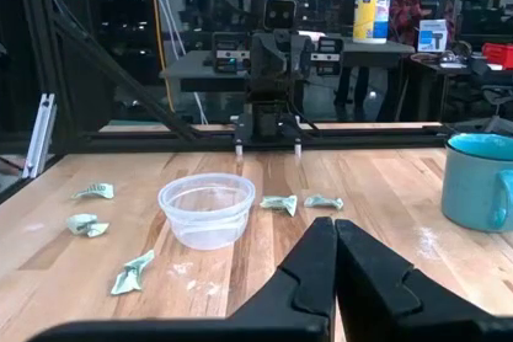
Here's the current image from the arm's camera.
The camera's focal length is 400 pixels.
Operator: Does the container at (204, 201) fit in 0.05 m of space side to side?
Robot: no
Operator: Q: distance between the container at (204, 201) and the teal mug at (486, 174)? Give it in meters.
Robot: 0.335
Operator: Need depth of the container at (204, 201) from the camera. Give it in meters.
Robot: 0.502
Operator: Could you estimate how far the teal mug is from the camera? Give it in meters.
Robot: 0.447
